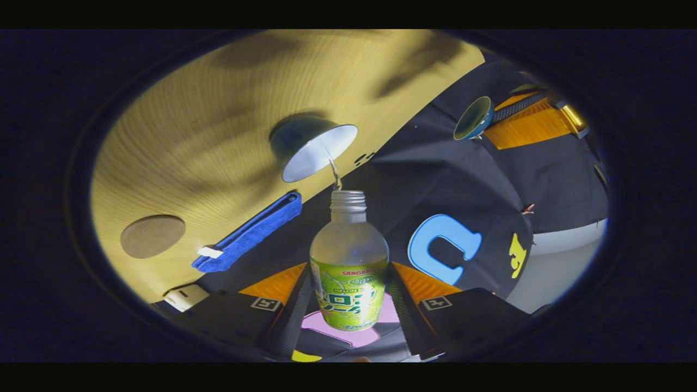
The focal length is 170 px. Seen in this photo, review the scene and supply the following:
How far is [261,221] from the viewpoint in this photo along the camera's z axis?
29.1 cm

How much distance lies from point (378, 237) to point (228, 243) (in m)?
0.28

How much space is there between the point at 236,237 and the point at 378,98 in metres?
0.39

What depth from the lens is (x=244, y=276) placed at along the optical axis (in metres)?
0.36

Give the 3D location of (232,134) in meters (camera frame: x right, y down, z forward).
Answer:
(-0.099, -0.072, 0.095)

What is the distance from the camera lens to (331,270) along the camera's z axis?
109 mm

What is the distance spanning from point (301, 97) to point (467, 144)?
0.68m

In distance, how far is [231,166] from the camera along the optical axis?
12.9 cm

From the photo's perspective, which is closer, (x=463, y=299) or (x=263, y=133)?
(x=463, y=299)

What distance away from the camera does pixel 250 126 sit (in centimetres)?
10.5

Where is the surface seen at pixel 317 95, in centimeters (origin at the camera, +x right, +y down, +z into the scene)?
(-3.4, -13.7, 12.8)

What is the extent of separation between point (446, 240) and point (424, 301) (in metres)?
0.53

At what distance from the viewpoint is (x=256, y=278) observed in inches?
14.41

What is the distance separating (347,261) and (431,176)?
61.9 cm

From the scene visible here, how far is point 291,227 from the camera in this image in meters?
0.46

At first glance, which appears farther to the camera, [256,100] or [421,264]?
[421,264]

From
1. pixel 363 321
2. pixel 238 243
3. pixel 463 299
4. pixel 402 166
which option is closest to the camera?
pixel 463 299

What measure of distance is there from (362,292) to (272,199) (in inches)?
9.60

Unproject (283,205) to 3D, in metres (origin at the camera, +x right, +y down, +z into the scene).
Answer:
(-0.131, -0.008, 0.312)

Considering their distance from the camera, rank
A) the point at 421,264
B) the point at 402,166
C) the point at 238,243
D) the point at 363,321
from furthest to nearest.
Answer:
1. the point at 402,166
2. the point at 421,264
3. the point at 238,243
4. the point at 363,321

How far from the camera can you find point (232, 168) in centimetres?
13.3

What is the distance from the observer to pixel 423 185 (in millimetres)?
605

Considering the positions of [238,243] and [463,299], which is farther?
[238,243]
